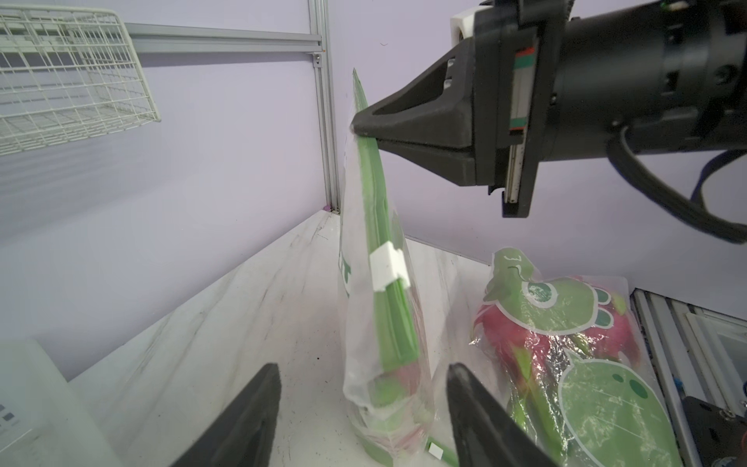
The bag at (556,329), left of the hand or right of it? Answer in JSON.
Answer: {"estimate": "right"}
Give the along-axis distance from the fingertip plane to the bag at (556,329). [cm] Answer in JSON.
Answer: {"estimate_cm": 17.8}
